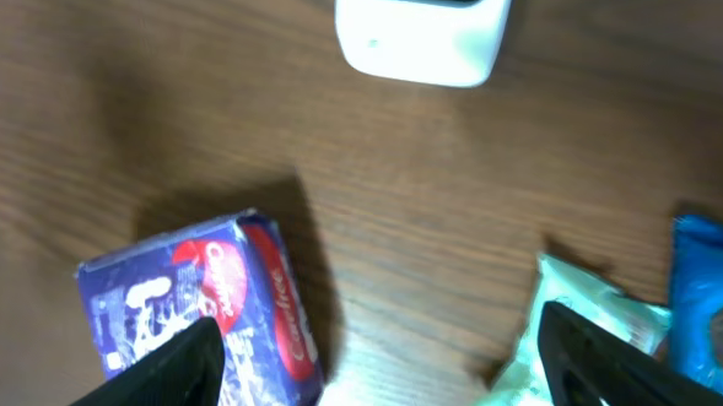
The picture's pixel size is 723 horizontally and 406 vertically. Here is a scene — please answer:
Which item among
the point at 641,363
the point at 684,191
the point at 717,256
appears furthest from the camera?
the point at 684,191

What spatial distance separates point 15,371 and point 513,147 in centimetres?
41.1

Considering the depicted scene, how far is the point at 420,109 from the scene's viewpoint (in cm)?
26.4

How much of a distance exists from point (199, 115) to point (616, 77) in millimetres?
282

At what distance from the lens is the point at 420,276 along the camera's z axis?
26.3 cm

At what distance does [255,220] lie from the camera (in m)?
0.243

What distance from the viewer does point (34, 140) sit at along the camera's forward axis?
12.50 inches

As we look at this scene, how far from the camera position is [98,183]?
307 millimetres

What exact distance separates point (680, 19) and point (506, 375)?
0.796 ft

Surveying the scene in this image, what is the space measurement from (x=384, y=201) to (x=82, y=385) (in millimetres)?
271

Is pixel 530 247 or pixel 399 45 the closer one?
pixel 399 45

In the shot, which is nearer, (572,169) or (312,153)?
(572,169)

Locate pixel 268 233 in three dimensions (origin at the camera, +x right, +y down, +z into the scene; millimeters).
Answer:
(-58, 19, 248)

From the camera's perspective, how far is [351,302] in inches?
10.66

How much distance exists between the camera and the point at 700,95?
0.234 m

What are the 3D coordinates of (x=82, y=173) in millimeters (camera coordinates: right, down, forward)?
(-215, -23, 309)

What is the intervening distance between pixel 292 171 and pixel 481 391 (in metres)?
0.192

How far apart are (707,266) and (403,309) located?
0.174 m

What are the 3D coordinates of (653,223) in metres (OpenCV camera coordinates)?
(0.178, 0.013, 0.238)

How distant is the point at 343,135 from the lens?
0.895 feet

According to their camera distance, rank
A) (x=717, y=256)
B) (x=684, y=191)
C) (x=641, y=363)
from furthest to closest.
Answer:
(x=684, y=191), (x=717, y=256), (x=641, y=363)

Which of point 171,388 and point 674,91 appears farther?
point 674,91

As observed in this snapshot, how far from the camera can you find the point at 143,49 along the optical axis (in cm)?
30.1
